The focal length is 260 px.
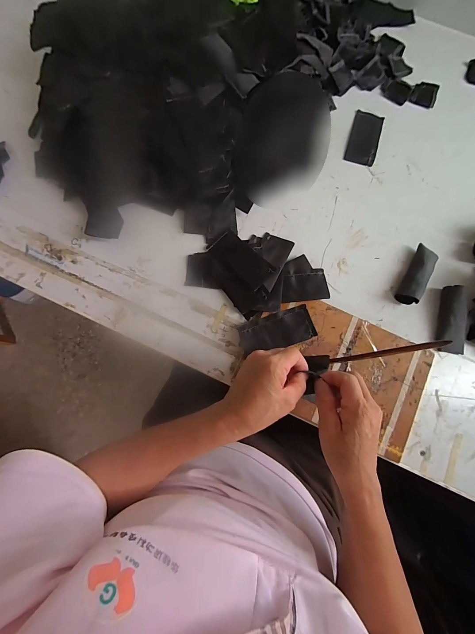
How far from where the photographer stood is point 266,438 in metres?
0.423

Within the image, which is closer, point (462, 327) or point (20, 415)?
point (462, 327)

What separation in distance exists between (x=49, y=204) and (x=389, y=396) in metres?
0.645

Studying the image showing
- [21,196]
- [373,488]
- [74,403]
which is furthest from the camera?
[74,403]

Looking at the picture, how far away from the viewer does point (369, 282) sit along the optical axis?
435 mm

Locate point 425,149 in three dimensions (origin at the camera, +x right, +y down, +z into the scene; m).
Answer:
(0.359, -0.319, 0.487)

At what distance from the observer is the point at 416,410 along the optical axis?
385 millimetres

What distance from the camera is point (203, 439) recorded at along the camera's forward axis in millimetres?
263

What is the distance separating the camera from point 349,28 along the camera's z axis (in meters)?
0.513

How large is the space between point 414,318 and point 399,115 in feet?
1.336

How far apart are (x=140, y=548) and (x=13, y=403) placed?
1.372 meters

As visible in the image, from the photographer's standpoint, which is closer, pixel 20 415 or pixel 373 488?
pixel 373 488

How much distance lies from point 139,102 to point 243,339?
15.10 inches

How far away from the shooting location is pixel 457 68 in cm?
53.0

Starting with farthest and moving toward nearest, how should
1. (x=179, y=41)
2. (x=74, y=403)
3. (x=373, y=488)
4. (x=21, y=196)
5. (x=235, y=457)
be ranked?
1. (x=74, y=403)
2. (x=21, y=196)
3. (x=179, y=41)
4. (x=235, y=457)
5. (x=373, y=488)

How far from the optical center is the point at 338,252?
444 millimetres

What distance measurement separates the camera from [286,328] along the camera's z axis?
0.404 m

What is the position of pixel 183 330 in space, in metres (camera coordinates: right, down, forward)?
(-0.088, 0.022, 0.415)

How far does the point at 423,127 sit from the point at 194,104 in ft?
1.464

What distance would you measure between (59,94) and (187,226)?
28.1 cm

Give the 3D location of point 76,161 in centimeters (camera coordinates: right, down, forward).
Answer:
(-26.2, -25.3, 41.5)

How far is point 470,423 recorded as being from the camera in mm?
391

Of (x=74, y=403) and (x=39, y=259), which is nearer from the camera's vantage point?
(x=39, y=259)
